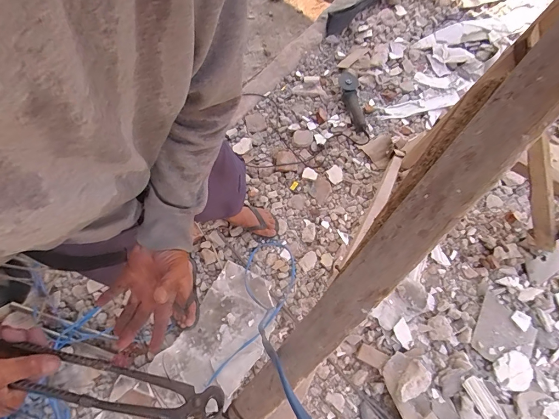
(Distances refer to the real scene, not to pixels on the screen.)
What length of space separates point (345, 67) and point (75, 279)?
4.788 ft

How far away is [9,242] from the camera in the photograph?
0.272 meters

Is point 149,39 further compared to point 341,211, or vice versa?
point 341,211

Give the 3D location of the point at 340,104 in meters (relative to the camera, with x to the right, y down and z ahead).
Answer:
(0.281, -0.479, 1.490)

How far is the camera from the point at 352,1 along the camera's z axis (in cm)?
160.7

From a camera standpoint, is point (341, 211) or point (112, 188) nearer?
point (112, 188)

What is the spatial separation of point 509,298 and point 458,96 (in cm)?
83.0

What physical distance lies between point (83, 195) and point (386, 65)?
1.529 metres

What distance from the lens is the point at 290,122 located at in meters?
1.496

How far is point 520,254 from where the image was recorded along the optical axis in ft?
4.047

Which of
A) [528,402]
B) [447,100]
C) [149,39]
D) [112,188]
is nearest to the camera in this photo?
[149,39]

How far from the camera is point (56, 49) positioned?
0.186 m

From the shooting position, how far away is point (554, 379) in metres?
1.101

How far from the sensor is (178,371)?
112.9 centimetres

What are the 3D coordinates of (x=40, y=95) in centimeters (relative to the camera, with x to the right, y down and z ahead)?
(-14.2, -6.8, 19.4)

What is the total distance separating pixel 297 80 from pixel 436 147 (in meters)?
1.365

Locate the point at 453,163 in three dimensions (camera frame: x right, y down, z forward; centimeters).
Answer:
(13.7, -3.6, 25.7)

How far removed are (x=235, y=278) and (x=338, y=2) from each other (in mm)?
1405

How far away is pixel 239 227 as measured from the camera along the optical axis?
1325 mm

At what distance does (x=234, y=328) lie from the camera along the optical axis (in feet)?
3.875

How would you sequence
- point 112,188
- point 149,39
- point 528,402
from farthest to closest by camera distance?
point 528,402 > point 112,188 > point 149,39

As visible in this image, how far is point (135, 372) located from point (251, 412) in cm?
95.8
